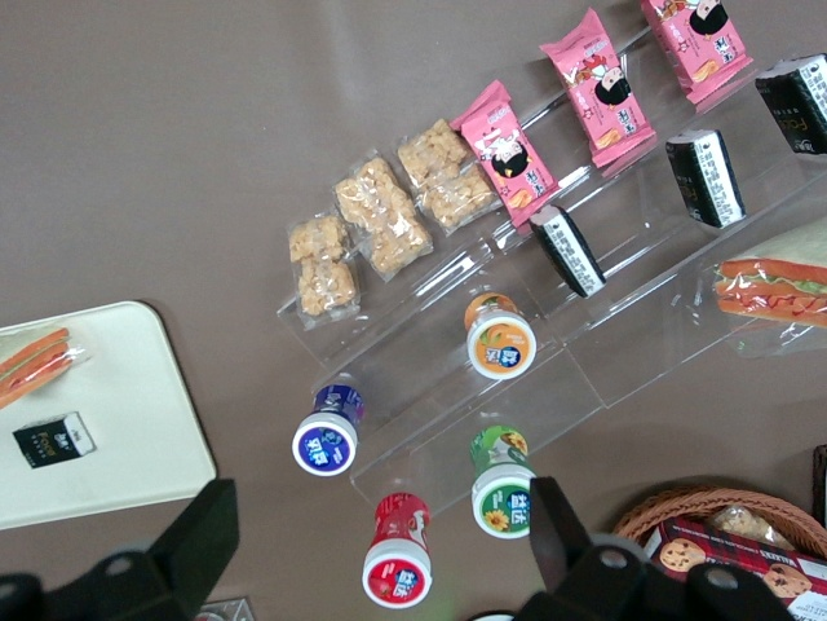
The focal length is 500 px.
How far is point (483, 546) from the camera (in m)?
0.652
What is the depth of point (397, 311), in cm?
56.9
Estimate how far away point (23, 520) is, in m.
0.673
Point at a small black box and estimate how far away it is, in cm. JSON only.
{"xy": [53, 440], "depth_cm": 60.5}
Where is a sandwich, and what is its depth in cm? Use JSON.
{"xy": [777, 281], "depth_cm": 34.8}
